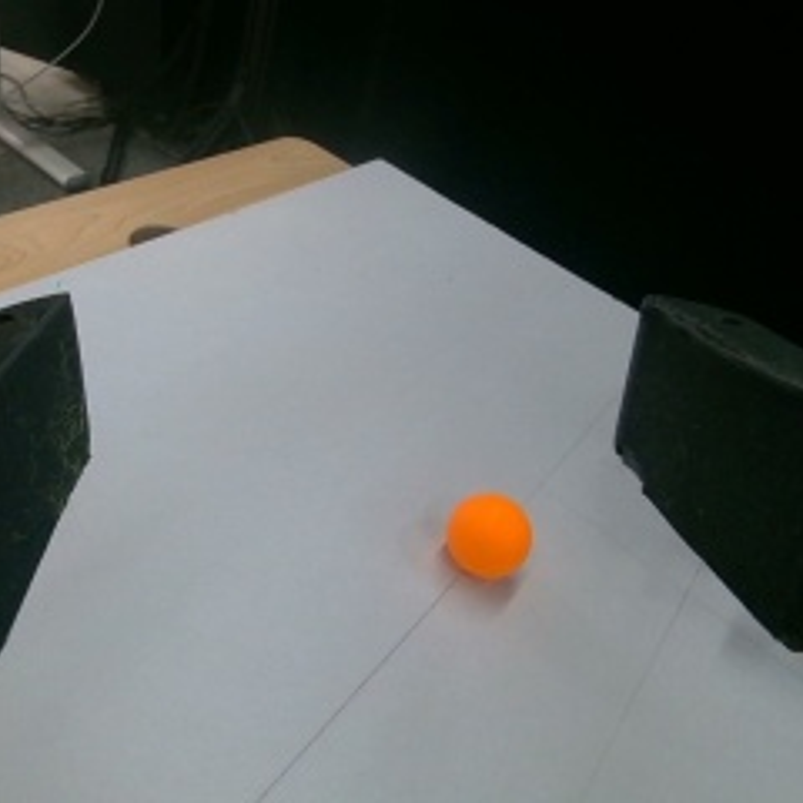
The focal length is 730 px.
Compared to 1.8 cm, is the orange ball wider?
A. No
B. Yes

B

